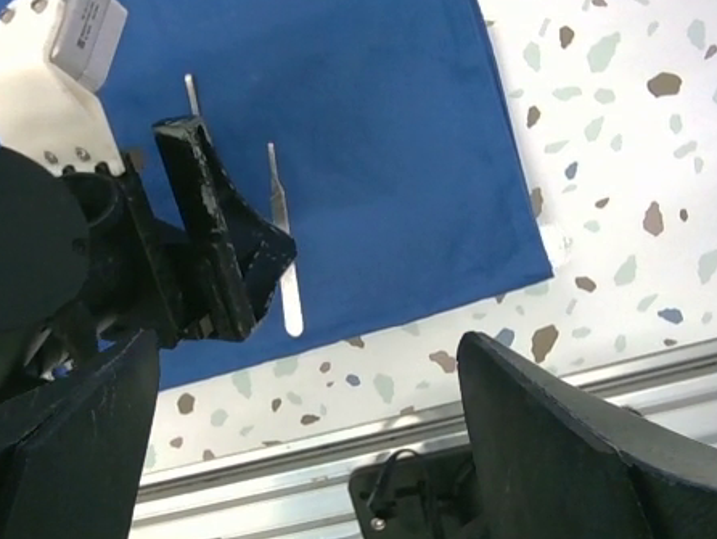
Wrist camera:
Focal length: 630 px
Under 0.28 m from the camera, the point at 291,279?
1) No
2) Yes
1
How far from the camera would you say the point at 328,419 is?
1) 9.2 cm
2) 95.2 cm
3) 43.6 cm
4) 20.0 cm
3
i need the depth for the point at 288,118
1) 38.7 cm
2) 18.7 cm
1
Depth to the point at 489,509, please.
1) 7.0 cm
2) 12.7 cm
2
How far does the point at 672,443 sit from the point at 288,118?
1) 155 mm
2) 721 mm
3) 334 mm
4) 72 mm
3
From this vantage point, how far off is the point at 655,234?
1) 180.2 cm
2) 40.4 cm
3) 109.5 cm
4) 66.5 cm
2
